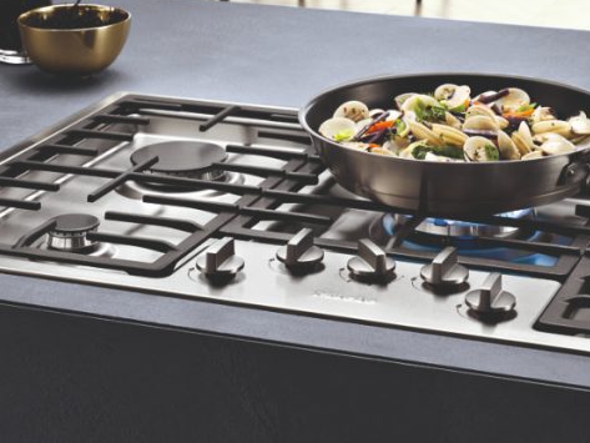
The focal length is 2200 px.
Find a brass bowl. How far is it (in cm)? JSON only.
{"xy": [74, 39], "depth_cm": 230.7}
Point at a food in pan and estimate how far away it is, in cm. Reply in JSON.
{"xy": [460, 127], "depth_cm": 195.3}
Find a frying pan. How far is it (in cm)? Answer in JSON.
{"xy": [499, 176], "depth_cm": 185.9}
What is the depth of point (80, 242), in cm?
187.7
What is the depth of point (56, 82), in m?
2.36
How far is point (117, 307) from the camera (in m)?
1.77
